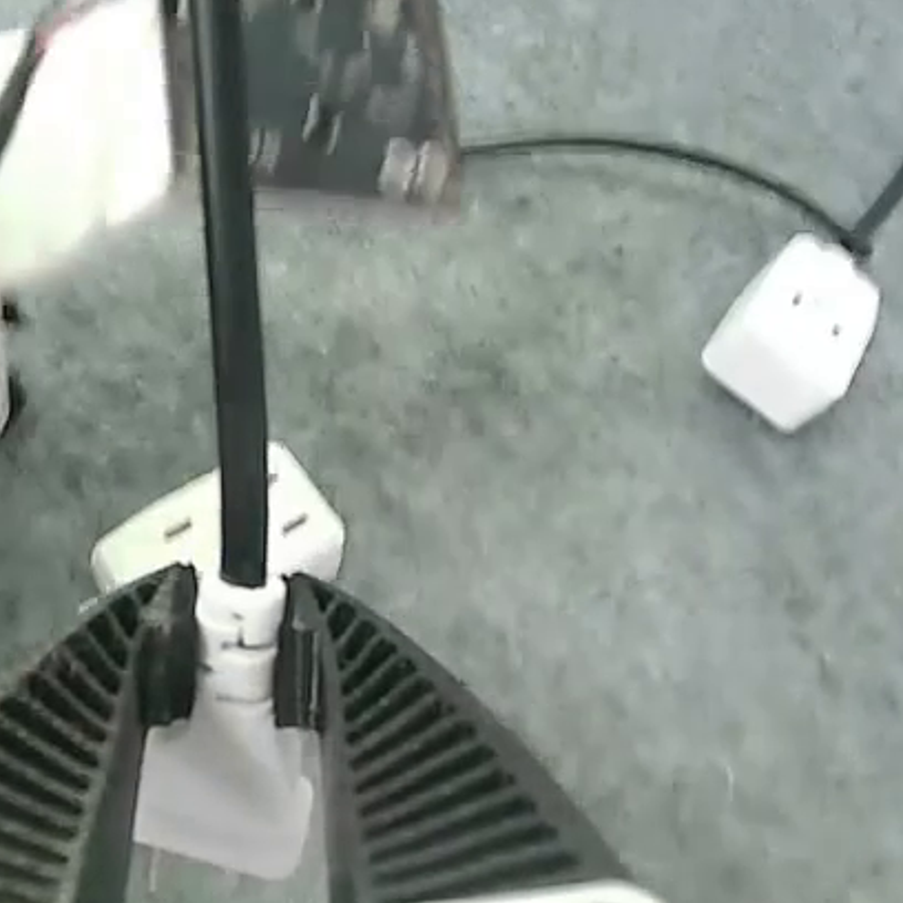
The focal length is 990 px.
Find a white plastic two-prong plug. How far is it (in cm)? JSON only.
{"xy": [786, 348], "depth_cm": 24.3}
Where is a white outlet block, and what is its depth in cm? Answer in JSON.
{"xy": [178, 532], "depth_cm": 20.5}
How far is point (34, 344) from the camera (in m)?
0.242
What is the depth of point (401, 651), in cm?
11.2
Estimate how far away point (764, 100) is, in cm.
29.9
